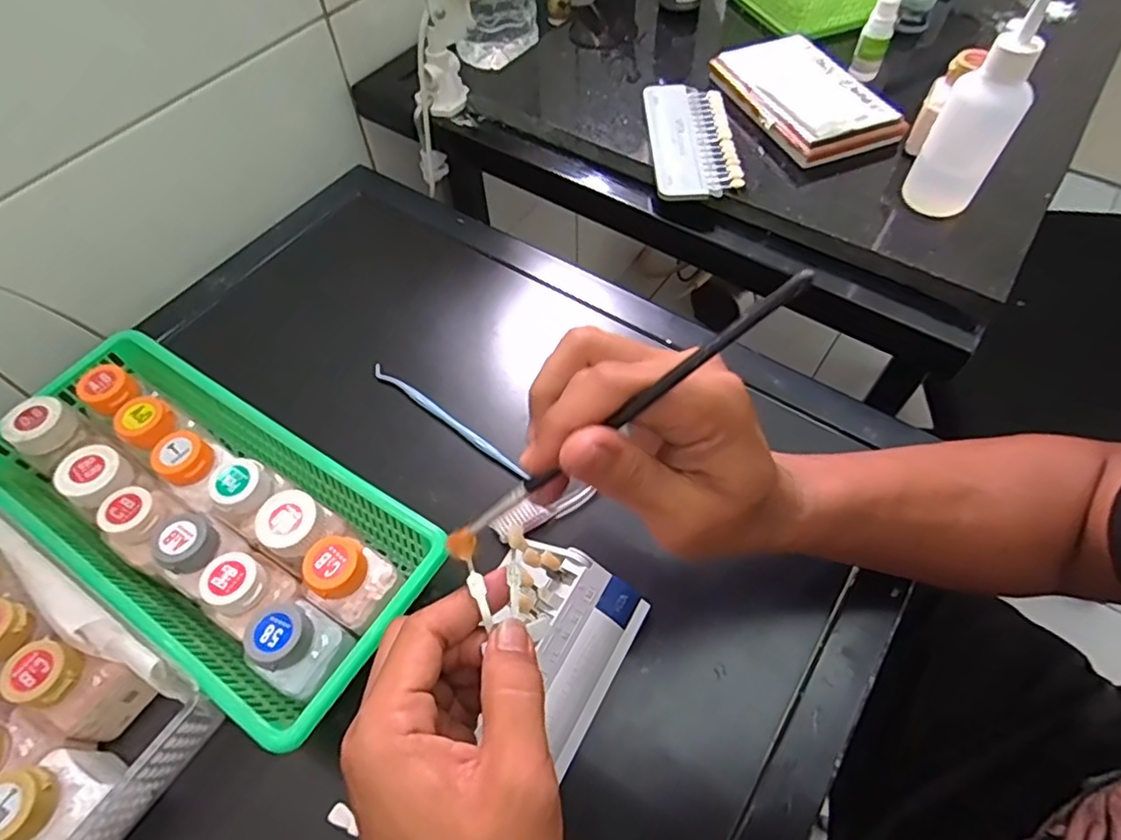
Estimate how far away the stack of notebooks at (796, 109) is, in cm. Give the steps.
Opposite edges: (709, 63), (906, 132)
Physical size across the line of sight ≈ 17.6 cm
Size in the image = sqrt((906 - 709)^2 + (132 - 63)^2) = 209 px
Focal length ≈ 610 px
Depth = focal length * physical size / size in the image = 610 * 17.6 / 209 = 51.4 cm
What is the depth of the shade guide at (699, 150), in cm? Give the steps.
Opposite edges: (683, 84), (683, 200)
Physical size across the line of sight ≈ 9.6 cm
Size in the image = 200 - 84 = 116 px
Depth = focal length * physical size / size in the image = 610 * 9.6 / 116 = 50.5 cm
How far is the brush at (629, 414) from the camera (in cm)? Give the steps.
Opposite edges: (449, 553), (806, 270)
Physical size across the line of sight ≈ 17.6 cm
Size in the image = sqrt((806 - 449)^2 + (553 - 270)^2) = 456 px
Depth = focal length * physical size / size in the image = 610 * 17.6 / 456 = 23.5 cm
